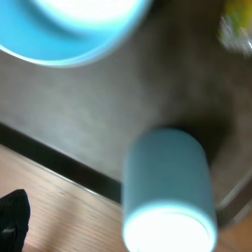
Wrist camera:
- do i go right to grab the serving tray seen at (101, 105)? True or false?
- false
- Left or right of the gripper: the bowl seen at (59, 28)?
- left
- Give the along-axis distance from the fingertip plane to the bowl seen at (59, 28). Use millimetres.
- around 111 mm
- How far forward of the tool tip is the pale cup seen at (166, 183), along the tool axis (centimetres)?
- around 4.3 cm
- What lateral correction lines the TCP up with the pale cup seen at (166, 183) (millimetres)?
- right: 12 mm
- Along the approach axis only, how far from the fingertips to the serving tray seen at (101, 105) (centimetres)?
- around 11.1 cm
